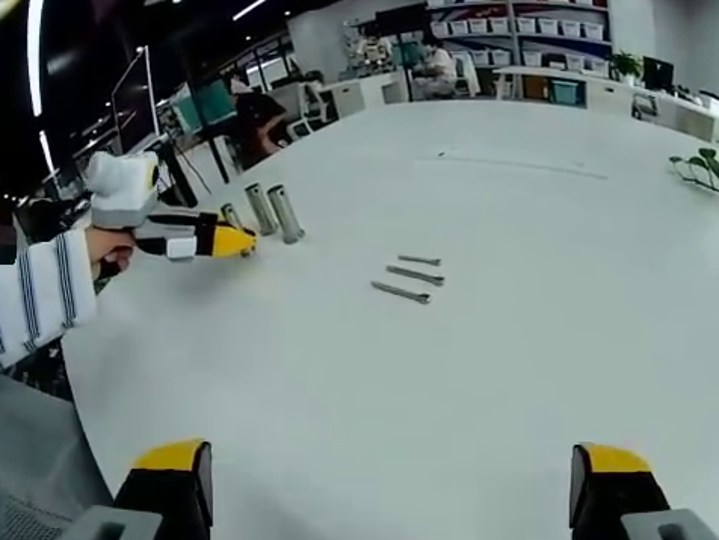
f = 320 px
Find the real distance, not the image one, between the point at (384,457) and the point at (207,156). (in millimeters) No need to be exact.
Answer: Roughly 2215 millimetres.
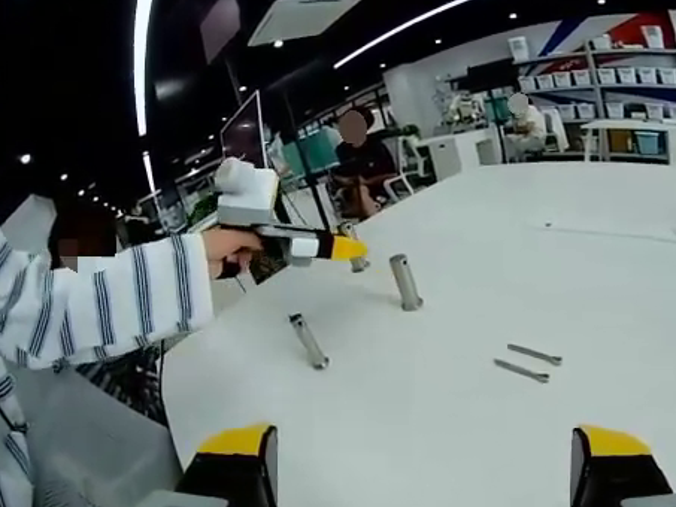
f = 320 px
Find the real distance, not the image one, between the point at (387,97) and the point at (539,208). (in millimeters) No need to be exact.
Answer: Roughly 5906 millimetres.
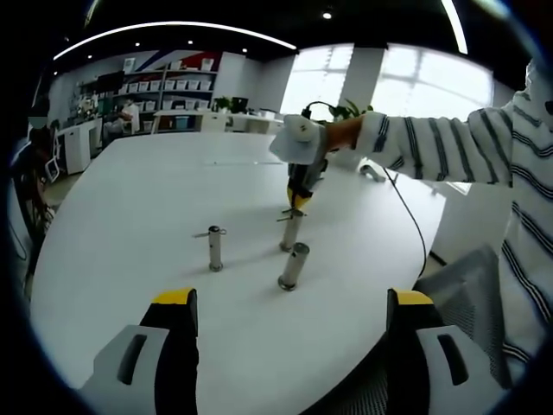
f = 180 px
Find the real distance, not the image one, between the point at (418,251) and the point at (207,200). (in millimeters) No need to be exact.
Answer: Roughly 503 millimetres.
